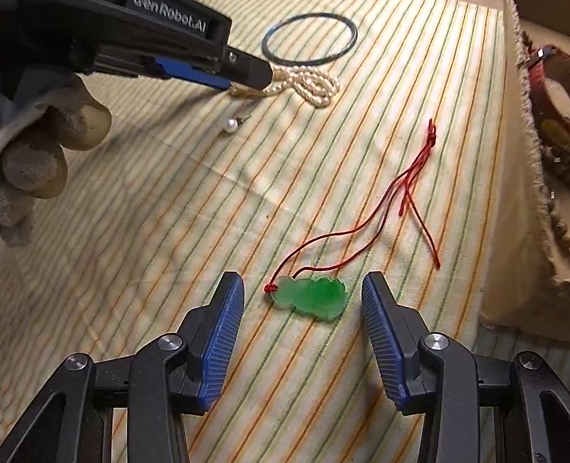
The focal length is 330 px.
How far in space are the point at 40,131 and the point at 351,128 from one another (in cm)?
15.1

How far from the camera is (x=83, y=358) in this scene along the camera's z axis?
2.77 inches

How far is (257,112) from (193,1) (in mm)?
89

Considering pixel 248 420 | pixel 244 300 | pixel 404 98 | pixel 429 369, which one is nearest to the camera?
pixel 429 369

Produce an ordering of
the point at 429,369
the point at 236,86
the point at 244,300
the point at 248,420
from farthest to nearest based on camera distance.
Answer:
the point at 236,86 → the point at 244,300 → the point at 248,420 → the point at 429,369

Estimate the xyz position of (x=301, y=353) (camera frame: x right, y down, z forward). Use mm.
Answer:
(6, 49, 124)

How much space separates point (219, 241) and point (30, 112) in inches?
4.04

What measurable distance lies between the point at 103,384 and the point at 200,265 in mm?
86

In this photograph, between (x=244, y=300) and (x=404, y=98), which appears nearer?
(x=244, y=300)

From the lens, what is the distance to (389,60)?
0.180 metres

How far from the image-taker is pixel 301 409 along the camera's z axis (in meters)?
0.115

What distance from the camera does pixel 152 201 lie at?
17.2cm

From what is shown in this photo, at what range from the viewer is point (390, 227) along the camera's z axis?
0.447 ft

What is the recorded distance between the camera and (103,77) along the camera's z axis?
9.90 inches

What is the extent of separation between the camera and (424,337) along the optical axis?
79 millimetres

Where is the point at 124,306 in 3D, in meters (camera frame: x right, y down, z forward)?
(-0.081, 0.040, 0.150)

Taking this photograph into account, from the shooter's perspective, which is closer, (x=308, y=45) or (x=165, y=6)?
(x=165, y=6)

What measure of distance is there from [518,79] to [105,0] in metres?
0.143

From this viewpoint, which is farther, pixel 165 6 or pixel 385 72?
pixel 385 72

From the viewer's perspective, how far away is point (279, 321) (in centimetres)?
13.2

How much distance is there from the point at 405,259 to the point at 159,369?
4.00 inches

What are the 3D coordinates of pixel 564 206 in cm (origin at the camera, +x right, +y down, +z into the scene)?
(12.8, -0.7, 11.0)

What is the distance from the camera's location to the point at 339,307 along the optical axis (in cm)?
12.8
